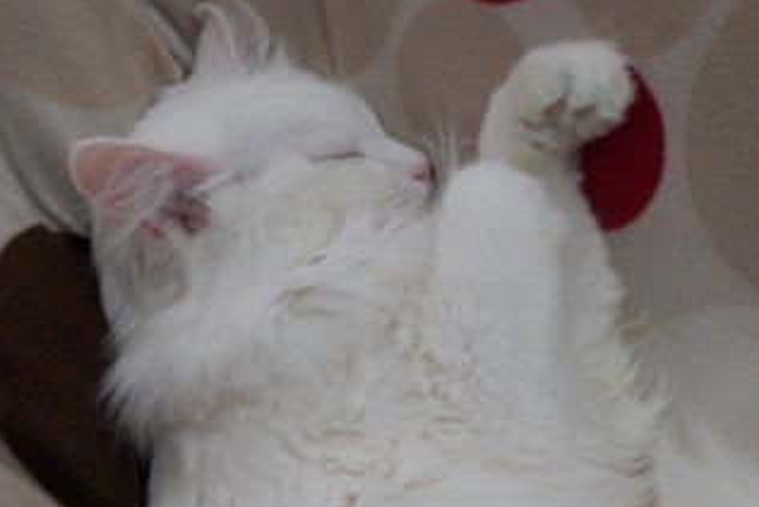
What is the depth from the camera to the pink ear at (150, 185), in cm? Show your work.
Edges: (71, 173), (202, 202)
Physical span across the line of sight ≈ 6.0 cm
Span in pixels = sqrt((202 - 71)^2 + (202 - 173)^2) = 134 px
Focal length ≈ 1030 px
Distance = focal length * physical span / span in pixels = 1030 * 6.0 / 134 = 46.1 cm
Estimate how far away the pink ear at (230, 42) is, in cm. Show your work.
Edges: (232, 0), (231, 77)
Physical span across the line of sight ≈ 3.8 cm
Span in pixels = sqrt((232 - 231)^2 + (77 - 0)^2) = 77 px
Distance = focal length * physical span / span in pixels = 1030 * 3.8 / 77 = 50.8 cm
